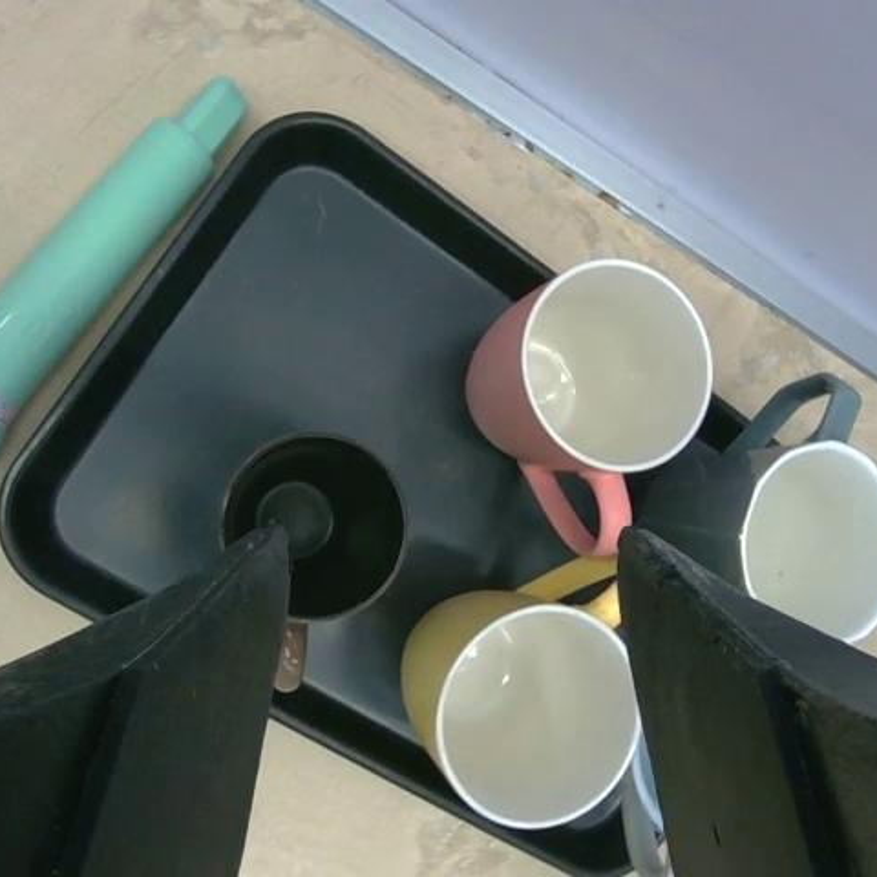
> After mirroring the image top-to-bottom, which would appear higher, the yellow mug at (516, 676) or the pink mug at (591, 360)?
The yellow mug
> Reading the image line by line, starting at the top like a page of text, which of the yellow mug at (516, 676) or the pink mug at (591, 360) comes later?
The yellow mug
> Which side of the image centre is crowded by the pink mug at (591, 360), right or left?
Right
